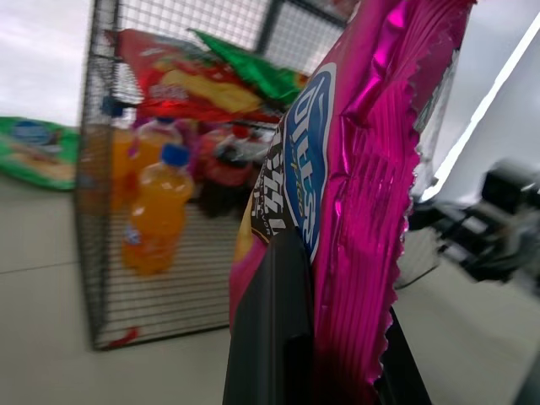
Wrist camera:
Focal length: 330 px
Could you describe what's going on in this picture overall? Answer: A dark gripper is holding a shiny pink snack bag close to the camera. Behind it, a wire mesh basket holds drink bottles and colorful snack bags, with a green bag lying outside it. The view is tilted and the background is a bit blurry.
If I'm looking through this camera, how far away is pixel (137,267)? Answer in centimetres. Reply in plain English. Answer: Its depth is about 38.6 cm.
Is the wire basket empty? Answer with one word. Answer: No
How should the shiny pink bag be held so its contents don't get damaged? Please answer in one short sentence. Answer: Grip it gently by its sealed edge so the contents aren't crushed.
